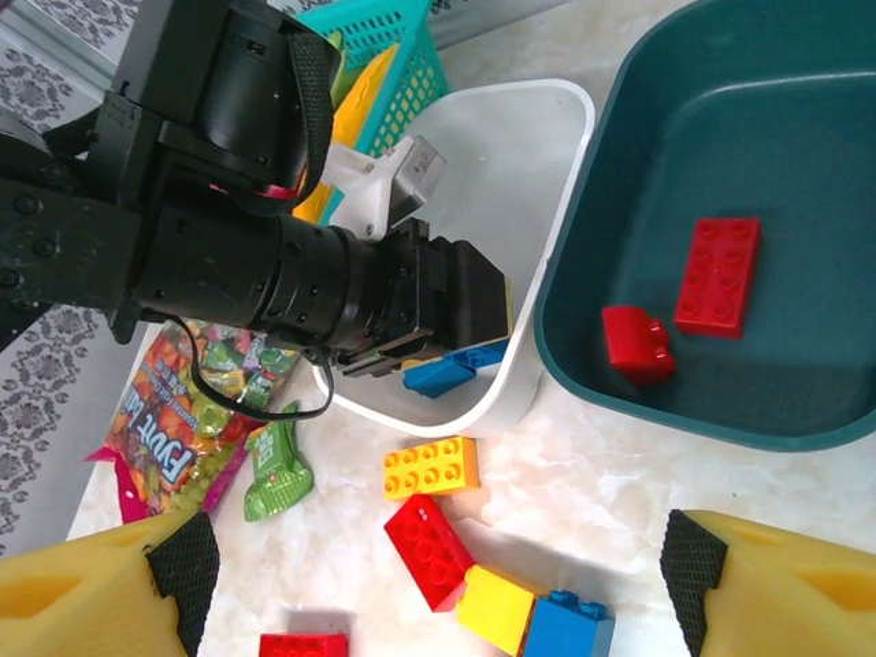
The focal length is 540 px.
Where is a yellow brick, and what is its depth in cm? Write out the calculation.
Location: (435, 468)
Endpoints: (426, 445), (433, 494)
Apparent size = √((433 - 426)² + (494 - 445)²) = 49 px
Physical size ≈ 3.1 cm
Distance from the camera = focal length · physical size / apparent size = 540 · 3.1 / 49 = 34.2 cm
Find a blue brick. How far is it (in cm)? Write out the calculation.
Location: (567, 628)
Endpoints: (530, 624), (613, 624)
Apparent size = 613 - 530 = 83 px
Physical size ≈ 4.2 cm
Distance from the camera = focal length · physical size / apparent size = 540 · 4.2 / 83 = 27.3 cm
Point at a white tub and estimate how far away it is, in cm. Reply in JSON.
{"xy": [512, 140], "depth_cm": 41.6}
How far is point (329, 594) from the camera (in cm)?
38.2
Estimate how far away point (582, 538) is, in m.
0.301
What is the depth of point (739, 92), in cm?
33.7
